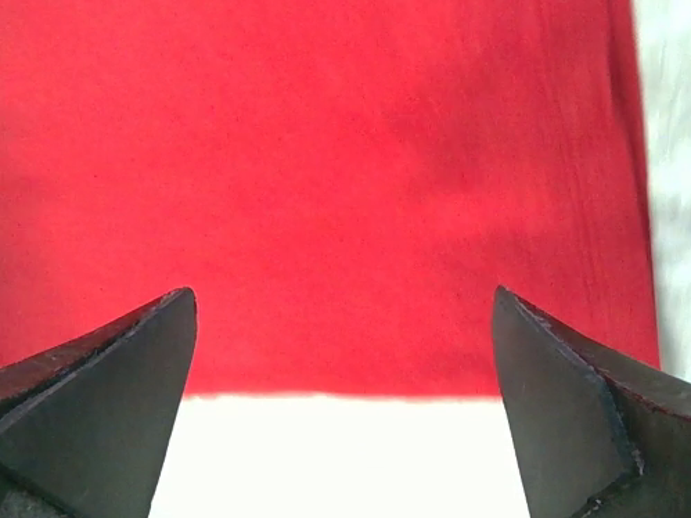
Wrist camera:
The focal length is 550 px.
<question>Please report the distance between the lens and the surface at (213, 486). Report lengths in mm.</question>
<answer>348 mm.</answer>
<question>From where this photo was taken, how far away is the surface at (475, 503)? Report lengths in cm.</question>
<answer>The surface at (475, 503) sits about 28.5 cm away.</answer>
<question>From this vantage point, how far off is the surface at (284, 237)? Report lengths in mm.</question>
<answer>The surface at (284, 237) sits about 276 mm away.</answer>
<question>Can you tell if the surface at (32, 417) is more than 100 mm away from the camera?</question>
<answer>No</answer>
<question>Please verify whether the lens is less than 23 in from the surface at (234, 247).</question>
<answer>Yes</answer>
